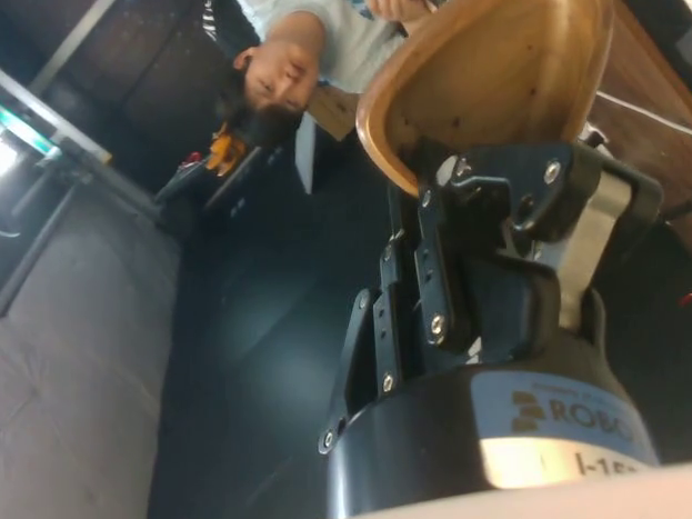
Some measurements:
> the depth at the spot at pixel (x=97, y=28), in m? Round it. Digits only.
3.53
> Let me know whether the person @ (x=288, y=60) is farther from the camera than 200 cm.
No
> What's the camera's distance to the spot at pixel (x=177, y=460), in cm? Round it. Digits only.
241
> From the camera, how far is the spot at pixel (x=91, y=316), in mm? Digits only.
2787
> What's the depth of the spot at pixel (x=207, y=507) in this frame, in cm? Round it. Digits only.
215
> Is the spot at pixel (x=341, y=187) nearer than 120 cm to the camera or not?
No
